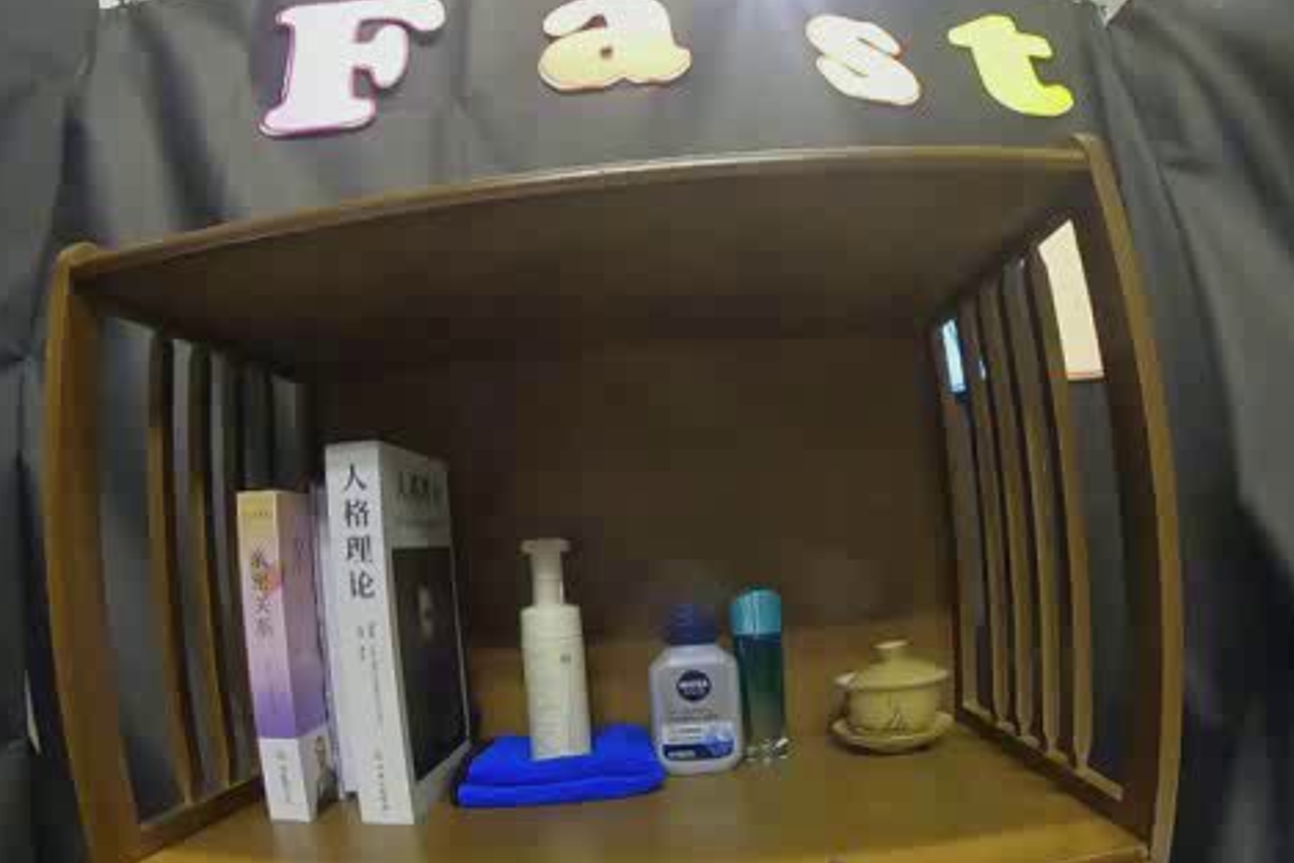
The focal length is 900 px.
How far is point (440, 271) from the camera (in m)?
0.512
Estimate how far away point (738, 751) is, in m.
0.599
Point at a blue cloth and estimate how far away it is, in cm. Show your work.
Position in the image: (511, 778)
Edge pixels: (462, 777), (654, 757)
Size in pixels = √((654 - 462)² + (777 - 757)²) = 193 px
True size ≈ 12.5 cm
Depth = focal length × true size / size in pixels = 900 × 12.5 / 193 = 58.3 cm
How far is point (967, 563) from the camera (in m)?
0.679
